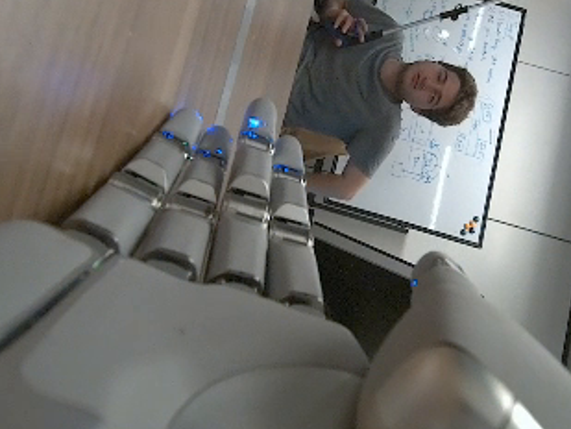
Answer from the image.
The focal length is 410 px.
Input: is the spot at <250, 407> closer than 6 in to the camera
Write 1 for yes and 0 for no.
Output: 1
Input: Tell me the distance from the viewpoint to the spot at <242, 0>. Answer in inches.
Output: 9.6 in or so.
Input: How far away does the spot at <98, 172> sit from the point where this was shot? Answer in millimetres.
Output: Depth: 144 mm.
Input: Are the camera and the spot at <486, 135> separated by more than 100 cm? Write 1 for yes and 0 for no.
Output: 1
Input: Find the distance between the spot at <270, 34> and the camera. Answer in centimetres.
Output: Close to 33.6 cm.
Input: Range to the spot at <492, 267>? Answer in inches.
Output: Around 96.7 in.
